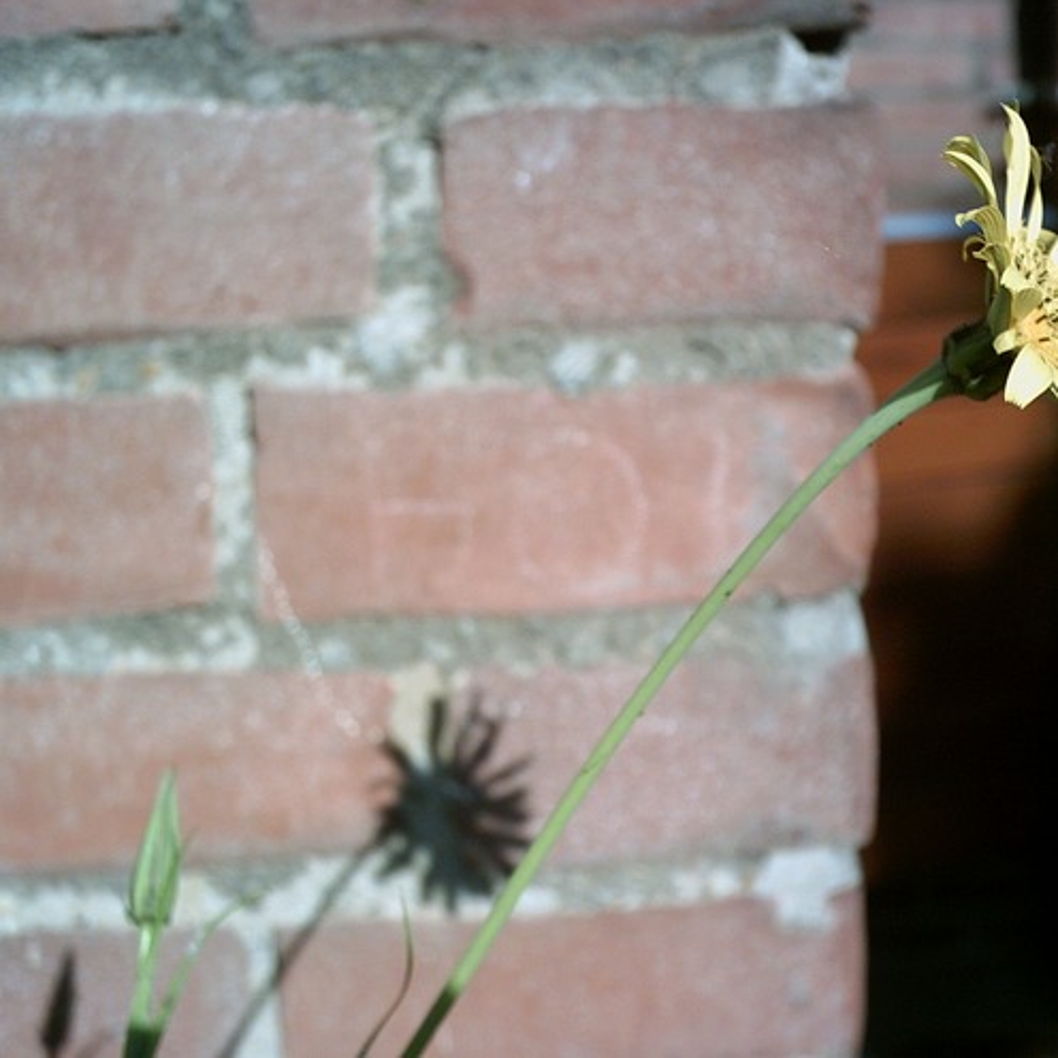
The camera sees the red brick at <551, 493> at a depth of 69.6 centimeters.
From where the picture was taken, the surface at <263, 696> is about 69.4 centimeters away.
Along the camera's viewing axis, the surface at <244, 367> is 68.2 centimeters out.
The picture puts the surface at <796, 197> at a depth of 68.7 centimeters.
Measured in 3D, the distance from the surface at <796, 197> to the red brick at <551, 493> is 12.8 centimeters.
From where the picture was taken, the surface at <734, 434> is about 70.1 centimeters away.
